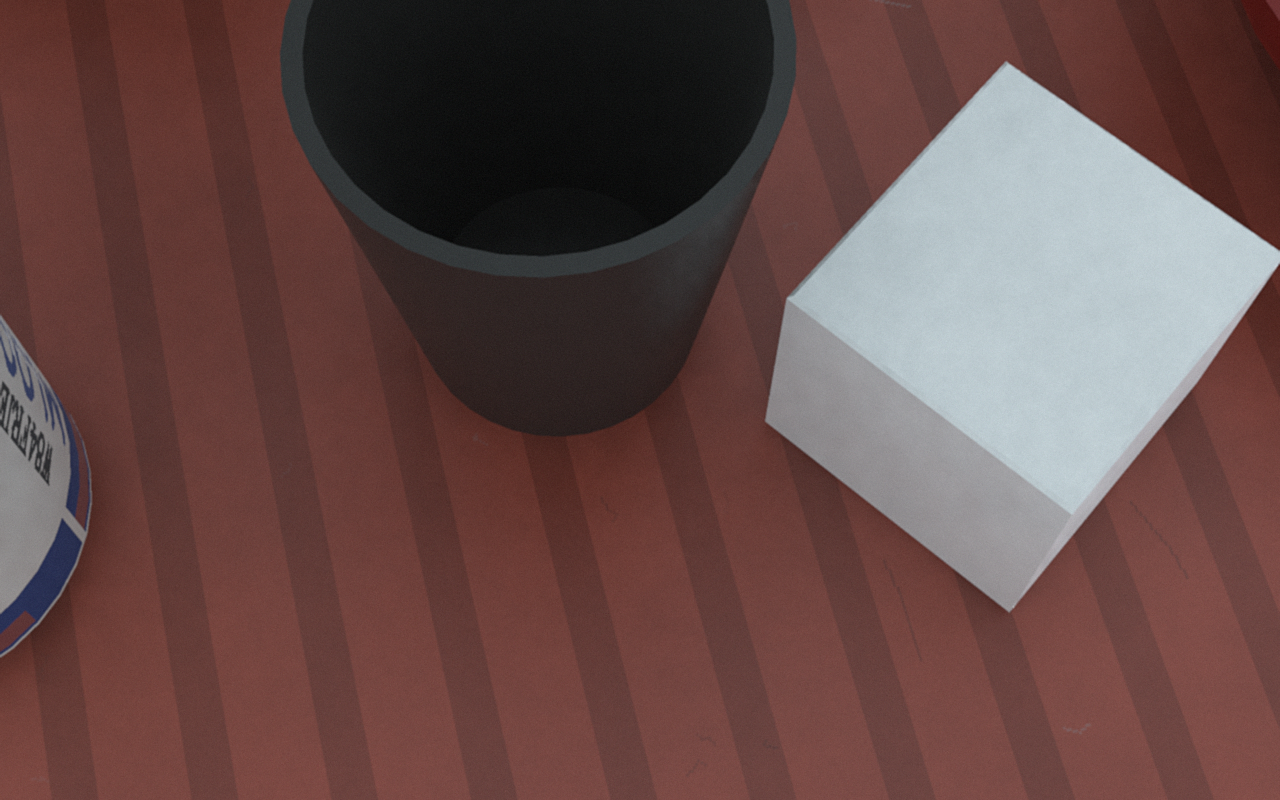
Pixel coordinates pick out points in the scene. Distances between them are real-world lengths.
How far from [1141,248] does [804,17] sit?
3.85 inches

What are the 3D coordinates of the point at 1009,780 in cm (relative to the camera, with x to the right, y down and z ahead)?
(5.8, 5.9, 29.8)

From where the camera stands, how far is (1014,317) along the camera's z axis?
0.275 metres

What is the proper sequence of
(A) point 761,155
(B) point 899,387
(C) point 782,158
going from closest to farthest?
(A) point 761,155 < (B) point 899,387 < (C) point 782,158

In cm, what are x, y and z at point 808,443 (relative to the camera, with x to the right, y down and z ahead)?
(2.8, 0.7, 31.4)

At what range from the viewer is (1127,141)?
0.343m

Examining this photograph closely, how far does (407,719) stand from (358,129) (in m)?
0.093

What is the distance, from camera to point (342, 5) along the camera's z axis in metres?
0.267

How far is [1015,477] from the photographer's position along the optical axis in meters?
0.268

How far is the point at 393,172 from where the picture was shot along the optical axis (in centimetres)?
29.9

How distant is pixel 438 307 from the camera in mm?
264

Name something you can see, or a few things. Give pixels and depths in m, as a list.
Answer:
- block (1009, 331): 0.275 m

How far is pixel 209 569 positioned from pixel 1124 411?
14.7 cm

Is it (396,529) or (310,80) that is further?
(396,529)

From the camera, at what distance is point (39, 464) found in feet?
0.924

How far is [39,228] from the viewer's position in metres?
0.335

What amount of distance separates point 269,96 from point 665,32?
0.090m

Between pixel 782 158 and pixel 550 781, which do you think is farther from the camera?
pixel 782 158
